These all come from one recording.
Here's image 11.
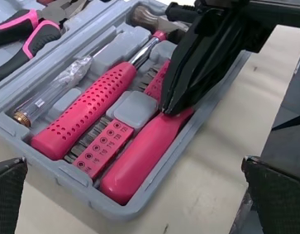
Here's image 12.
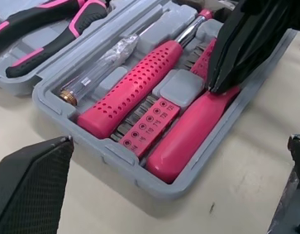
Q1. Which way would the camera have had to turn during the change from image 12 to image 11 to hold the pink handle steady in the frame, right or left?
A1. Left

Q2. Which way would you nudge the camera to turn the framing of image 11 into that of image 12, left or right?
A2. Left

